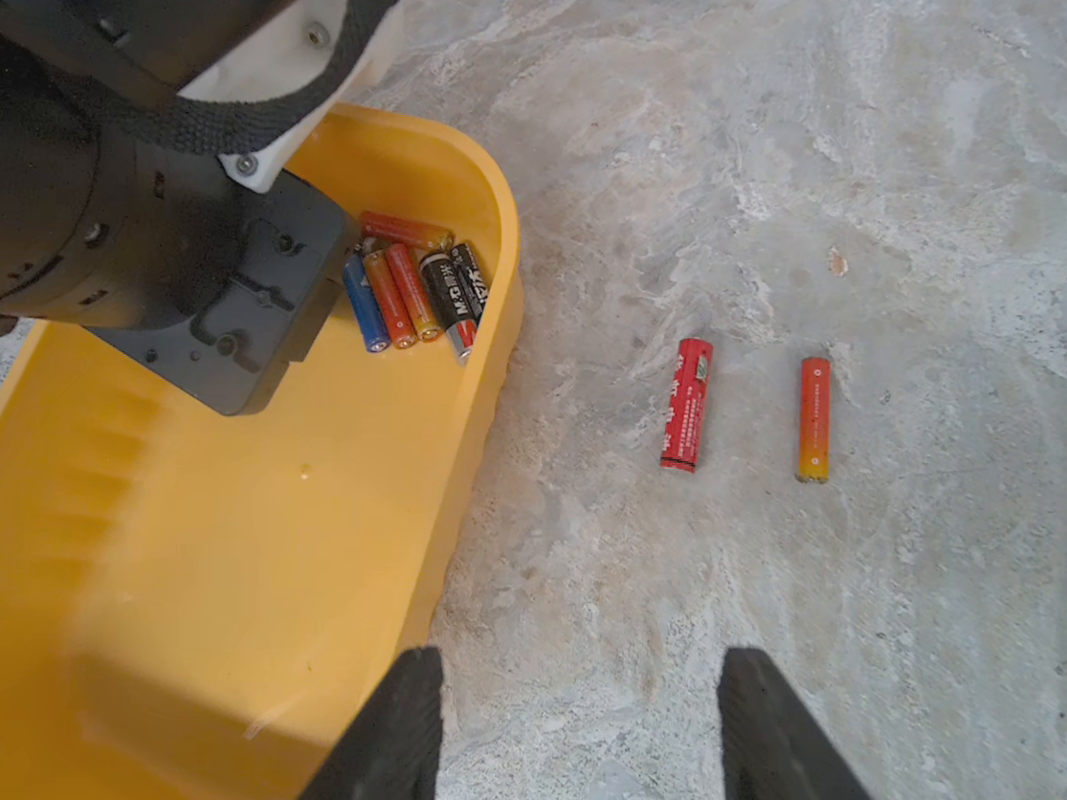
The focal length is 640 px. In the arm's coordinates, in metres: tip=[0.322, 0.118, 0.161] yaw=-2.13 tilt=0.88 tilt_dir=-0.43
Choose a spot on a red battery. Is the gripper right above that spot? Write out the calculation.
Red battery: at (684, 405)
Spot straight below the gripper: (643, 636)
Error right in the picture: about 0.019 m
Error up in the picture: about 0.075 m
Picture right, in the arm's axes = (cos(yaw), sin(yaw)) = (cos(-2.13), sin(-2.13)) = (-0.531, -0.848)
Picture up, in the arm's axes = (-sin(yaw), cos(yaw)) = (0.848, -0.531)
Move = error right * picture right + error up * picture up = 0.019 * (-0.531, -0.848) + 0.075 * (0.848, -0.531) = (0.054, -0.056) m
Target = tip + move = (0.322, 0.118) + (0.054, -0.056) = (0.376, 0.062) m
Length of the move = sqrt(0.054^2 + (-0.056)^2) = 0.078 m
Lined up (within 0.02 m)? 0.078 >= 0.02, so no
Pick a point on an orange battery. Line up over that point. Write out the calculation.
Orange battery: at (811, 417)
Spot straight below the gripper: (643, 636)
Error right in the picture: about 0.066 m
Error up in the picture: about 0.071 m
Picture right, in the arm's axes = (cos(yaw), sin(yaw)) = (cos(-2.13), sin(-2.13)) = (-0.531, -0.848)
Picture up, in the arm's axes = (-sin(yaw), cos(yaw)) = (0.848, -0.531)
Move = error right * picture right + error up * picture up = 0.066 * (-0.531, -0.848) + 0.071 * (0.848, -0.531) = (0.025, -0.094) m
Target = tip + move = (0.322, 0.118) + (0.025, -0.094) = (0.347, 0.024) m
Length of the move = sqrt(0.025^2 + (-0.094)^2) = 0.097 m
Lined up before the move (within 0.02 m)? 0.097 >= 0.02, so no
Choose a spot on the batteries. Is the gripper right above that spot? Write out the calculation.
Batteries: at (413, 295)
Spot straight below the gripper: (643, 636)
Error right in the picture: about -0.094 m
Error up in the picture: about 0.123 m
Picture right, in the arm's axes = (cos(yaw), sin(yaw)) = (cos(-2.13), sin(-2.13)) = (-0.531, -0.848)
Picture up, in the arm's axes = (-sin(yaw), cos(yaw)) = (0.848, -0.531)
Move = error right * picture right + error up * picture up = -0.094 * (-0.531, -0.848) + 0.123 * (0.848, -0.531) = (0.154, 0.014) m
Target = tip + move = (0.322, 0.118) + (0.154, 0.014) = (0.476, 0.132) m
Length of the move = sqrt(0.154^2 + 0.014^2) = 0.155 m
Lined up (within 0.02 m)? 0.155 >= 0.02, so no
